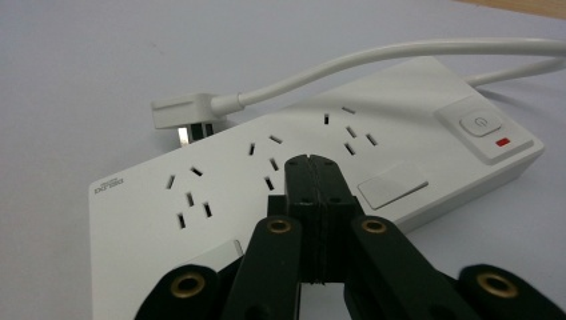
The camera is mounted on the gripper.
Which is nearer to us in this shot, the surface at column 325, row 214 or the surface at column 435, row 91?
the surface at column 325, row 214
Guess how far the surface at column 534, row 168 is from the lens.
0.16 m
Check whether the distance from the camera to the surface at column 254, row 172 exceeds 0.1 m. Answer yes or no.
yes
Which is nearer to the camera, would you say: the surface at column 144, row 206 or the surface at column 139, row 298?
the surface at column 139, row 298
Tell me the distance from the viewpoint to the surface at column 94, row 238.
0.13 m
What's the distance between the surface at column 144, row 206 and the surface at column 534, row 168?
0.20 m
